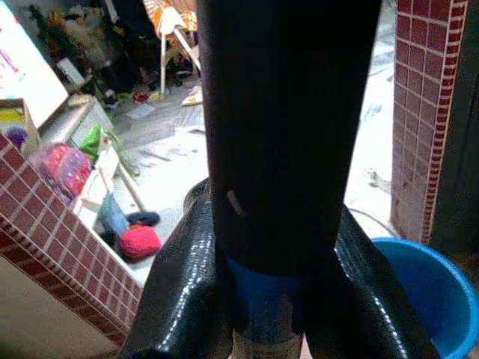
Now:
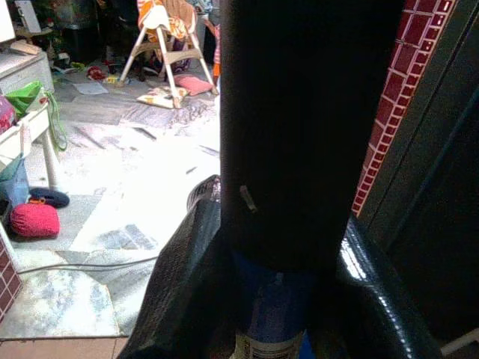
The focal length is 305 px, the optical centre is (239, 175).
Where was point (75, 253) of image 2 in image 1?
hidden
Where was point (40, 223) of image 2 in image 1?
[144, 243]
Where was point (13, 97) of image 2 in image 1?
[84, 147]
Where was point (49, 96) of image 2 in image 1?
[109, 134]
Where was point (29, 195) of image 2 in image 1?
[127, 222]
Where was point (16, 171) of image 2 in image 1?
[111, 206]
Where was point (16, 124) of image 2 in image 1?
[94, 168]
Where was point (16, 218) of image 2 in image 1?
[125, 244]
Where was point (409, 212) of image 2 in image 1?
out of view
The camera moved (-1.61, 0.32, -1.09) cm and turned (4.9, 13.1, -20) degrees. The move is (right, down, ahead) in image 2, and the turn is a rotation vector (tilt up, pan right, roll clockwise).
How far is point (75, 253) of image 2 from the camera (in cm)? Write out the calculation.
In image 1: hidden, so can't triangulate
Depth: about 106.1 cm
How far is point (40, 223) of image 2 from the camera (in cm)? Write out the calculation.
In image 1: (144, 243)
Lens distortion: small
With the camera's turn undone = (144, 243) rotated by (-4.9, -13.1, 20) degrees = (33, 225)
Parallax in x = 33 - 40 = -7 px, too small to triangulate
Depth: about 107.7 cm
